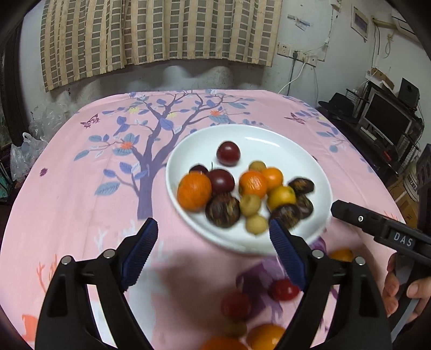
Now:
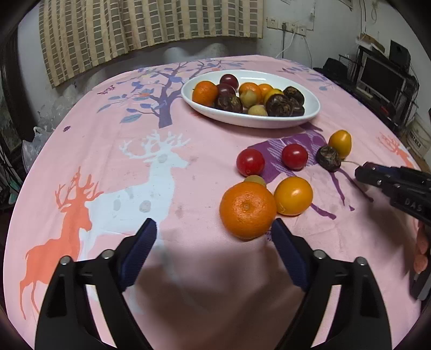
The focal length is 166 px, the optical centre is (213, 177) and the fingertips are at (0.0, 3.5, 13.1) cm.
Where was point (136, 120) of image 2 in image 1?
[113, 193]
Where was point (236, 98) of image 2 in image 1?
[234, 202]
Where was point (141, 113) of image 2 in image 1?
[119, 181]
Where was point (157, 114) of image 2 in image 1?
[137, 190]
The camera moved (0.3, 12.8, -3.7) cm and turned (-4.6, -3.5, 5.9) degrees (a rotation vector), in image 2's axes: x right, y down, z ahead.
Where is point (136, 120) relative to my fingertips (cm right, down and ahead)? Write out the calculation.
In image 1: (113, 193)
Lens distortion: too large to triangulate
Estimated depth ≈ 26.5 cm
Right of the camera ≈ -13.9 cm
Down from the camera ≈ -10.3 cm
Offset = (right, down, depth) - fingertips = (-13.9, -10.3, 26.5) - (0.0, 3.5, 13.1) = (-13.9, -13.8, 13.4) cm
Would the fingertips close on that exact spot? no
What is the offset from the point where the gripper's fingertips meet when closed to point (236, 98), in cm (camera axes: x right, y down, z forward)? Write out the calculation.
In image 1: (234, 202)
Lens distortion: too large to triangulate
Estimated depth ≈ 22.2 cm
Right of the camera ≈ 3.4 cm
Down from the camera ≈ -11.5 cm
Offset = (right, down, depth) - fingertips = (3.4, -11.5, 22.2) - (0.0, 3.5, 13.1) = (3.4, -15.0, 9.1) cm
Would the fingertips close on that exact spot? no
